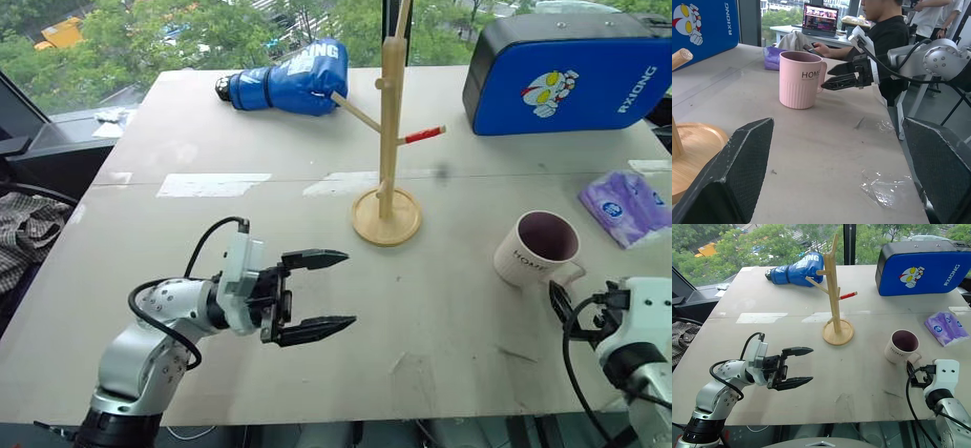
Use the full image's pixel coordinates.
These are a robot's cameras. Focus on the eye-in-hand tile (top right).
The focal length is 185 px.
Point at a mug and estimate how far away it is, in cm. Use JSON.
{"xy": [800, 79], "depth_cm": 32.2}
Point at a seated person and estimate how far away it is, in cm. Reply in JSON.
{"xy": [882, 28], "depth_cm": 91.5}
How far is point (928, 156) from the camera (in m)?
0.08
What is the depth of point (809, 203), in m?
0.19
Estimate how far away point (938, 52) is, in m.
0.30
